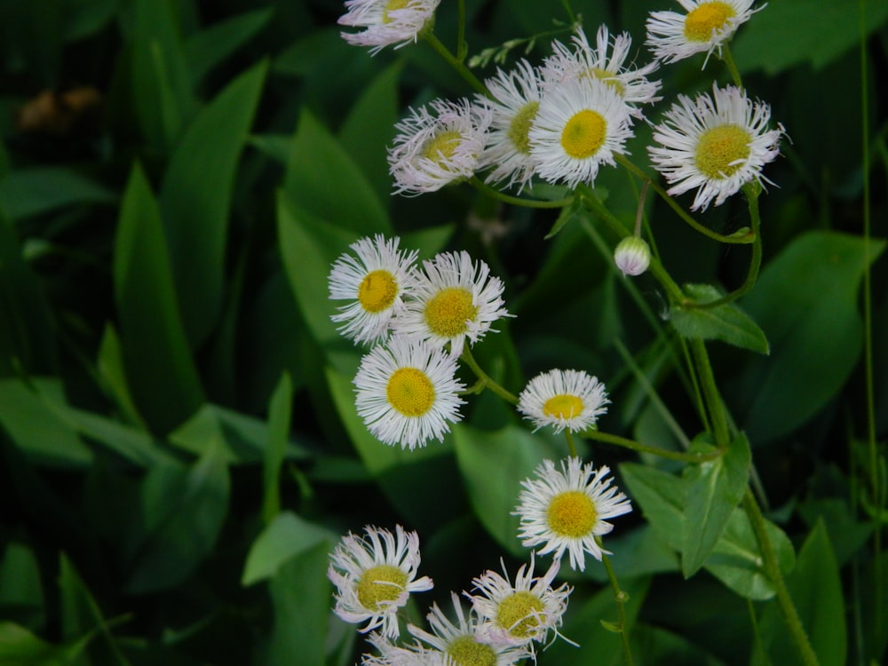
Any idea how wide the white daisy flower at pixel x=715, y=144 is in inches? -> 0.8 in.
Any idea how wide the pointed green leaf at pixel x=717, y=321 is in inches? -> 0.3 in.
